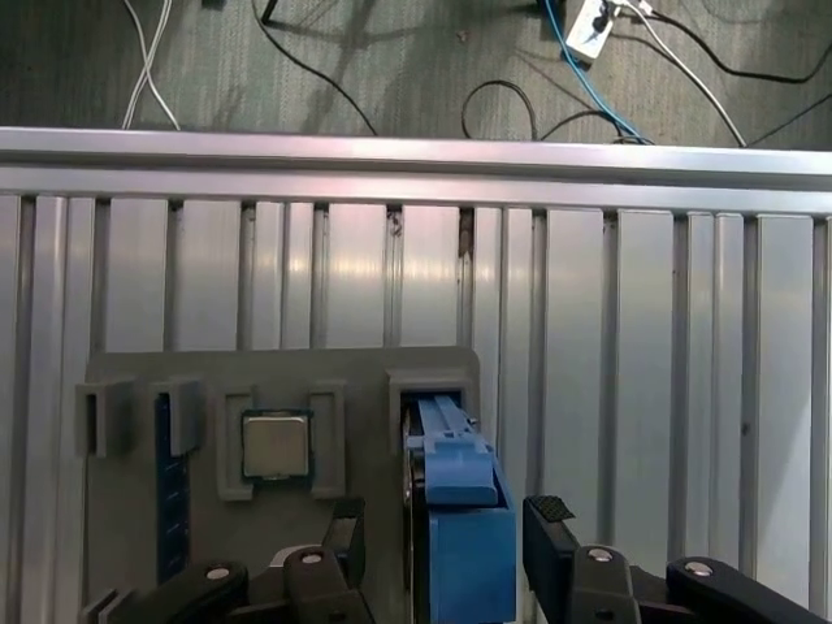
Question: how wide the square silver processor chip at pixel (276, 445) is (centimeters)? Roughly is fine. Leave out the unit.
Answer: 3

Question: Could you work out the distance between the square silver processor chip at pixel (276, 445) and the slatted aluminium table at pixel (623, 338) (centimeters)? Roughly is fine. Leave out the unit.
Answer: 19

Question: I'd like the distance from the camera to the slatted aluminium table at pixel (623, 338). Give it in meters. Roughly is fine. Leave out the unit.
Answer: 0.29

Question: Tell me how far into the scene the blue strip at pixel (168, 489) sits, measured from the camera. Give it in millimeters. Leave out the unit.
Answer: 251

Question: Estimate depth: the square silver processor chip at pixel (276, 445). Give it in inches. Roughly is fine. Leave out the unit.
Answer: 10

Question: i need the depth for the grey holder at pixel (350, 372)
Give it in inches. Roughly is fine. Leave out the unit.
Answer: 11

